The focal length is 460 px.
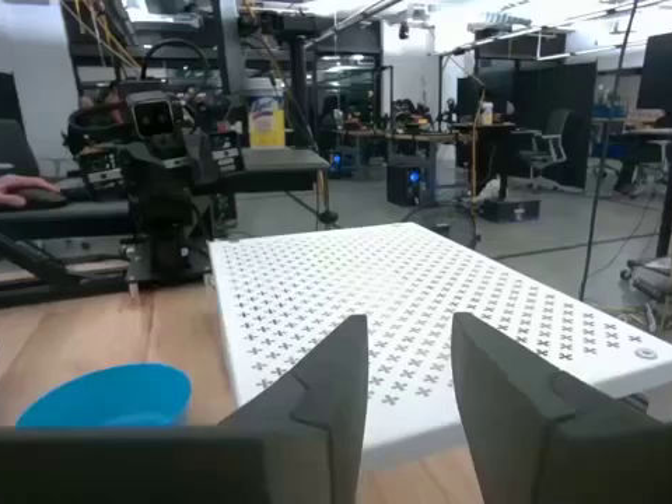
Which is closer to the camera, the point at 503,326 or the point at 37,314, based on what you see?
the point at 503,326

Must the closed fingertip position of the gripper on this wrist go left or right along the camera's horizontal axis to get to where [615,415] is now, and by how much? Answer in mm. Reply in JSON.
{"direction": "right", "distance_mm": 18}

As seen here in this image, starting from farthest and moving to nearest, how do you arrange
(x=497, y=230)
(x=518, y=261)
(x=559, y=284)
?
(x=497, y=230) → (x=518, y=261) → (x=559, y=284)

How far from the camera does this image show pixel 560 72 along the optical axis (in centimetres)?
451.1

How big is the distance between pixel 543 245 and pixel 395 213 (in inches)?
50.67

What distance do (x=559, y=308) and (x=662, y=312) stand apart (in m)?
2.62

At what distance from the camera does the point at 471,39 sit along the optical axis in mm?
5145

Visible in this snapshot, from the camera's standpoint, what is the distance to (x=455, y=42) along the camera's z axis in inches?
204.45

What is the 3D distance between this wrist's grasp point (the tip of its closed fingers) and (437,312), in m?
0.18

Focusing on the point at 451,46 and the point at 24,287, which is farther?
the point at 451,46

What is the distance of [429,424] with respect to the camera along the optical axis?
175mm

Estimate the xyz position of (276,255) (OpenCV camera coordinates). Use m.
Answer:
(-0.052, 0.003, 0.407)

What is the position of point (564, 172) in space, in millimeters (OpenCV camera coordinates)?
(2447, -844, 4657)

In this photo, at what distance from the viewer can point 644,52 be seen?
232.9 centimetres

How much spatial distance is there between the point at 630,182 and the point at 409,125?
8.483ft

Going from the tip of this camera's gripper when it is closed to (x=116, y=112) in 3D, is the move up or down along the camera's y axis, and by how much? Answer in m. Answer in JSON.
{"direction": "up", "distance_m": 0.192}

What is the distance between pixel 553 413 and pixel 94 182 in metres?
0.57

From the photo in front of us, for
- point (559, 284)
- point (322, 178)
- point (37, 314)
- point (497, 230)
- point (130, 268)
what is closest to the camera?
point (37, 314)

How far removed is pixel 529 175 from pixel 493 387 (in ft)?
17.52

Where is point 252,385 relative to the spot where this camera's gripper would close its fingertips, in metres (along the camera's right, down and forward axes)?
(-0.056, 0.041, 0.101)

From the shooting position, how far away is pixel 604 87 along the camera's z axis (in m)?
4.38

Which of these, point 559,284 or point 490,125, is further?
point 490,125

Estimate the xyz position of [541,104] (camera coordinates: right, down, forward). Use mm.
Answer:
(2255, -1621, 4811)

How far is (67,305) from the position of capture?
2.195 feet

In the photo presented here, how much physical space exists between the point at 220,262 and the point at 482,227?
3.94m

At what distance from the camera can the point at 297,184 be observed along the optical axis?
1049mm

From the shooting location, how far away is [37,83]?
174.75 inches
